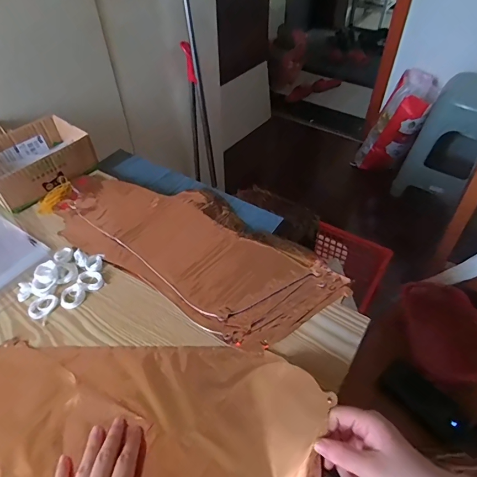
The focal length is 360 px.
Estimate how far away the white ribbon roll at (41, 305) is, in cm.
48.9
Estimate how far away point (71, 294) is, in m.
0.496
